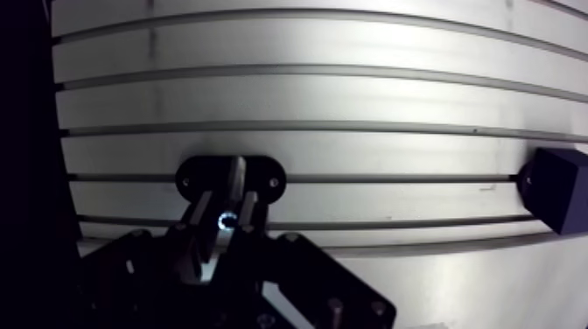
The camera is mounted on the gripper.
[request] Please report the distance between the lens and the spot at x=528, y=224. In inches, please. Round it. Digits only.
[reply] 13
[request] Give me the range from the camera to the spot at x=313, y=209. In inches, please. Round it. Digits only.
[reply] 13
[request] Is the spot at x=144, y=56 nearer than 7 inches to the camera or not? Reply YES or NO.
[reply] NO
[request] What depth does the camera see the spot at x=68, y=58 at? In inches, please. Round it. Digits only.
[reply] 11
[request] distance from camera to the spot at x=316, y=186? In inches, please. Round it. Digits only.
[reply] 12
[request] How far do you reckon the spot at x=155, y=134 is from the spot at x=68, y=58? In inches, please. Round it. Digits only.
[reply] 5
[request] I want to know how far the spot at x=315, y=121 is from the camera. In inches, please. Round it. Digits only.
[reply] 12
